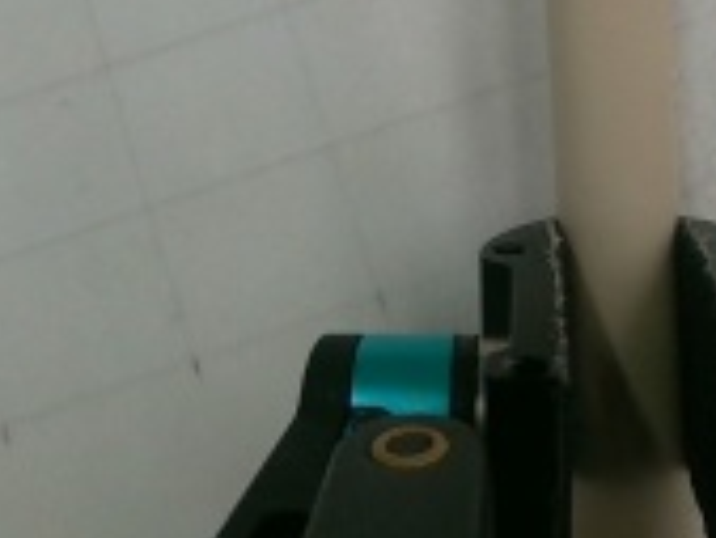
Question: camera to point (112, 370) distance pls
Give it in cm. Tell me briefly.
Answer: The camera is separated from point (112, 370) by 12 centimetres.

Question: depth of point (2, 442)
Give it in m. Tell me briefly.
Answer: Looking through the camera, point (2, 442) is about 0.12 metres away.

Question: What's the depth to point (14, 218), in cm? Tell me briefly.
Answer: In camera coordinates, point (14, 218) has a depth of 12 centimetres.

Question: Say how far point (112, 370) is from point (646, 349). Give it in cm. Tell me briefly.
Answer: The Euclidean distance from point (112, 370) to point (646, 349) measures 7 centimetres.

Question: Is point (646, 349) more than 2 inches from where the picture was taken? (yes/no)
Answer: Yes.

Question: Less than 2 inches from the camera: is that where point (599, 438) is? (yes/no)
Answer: No.

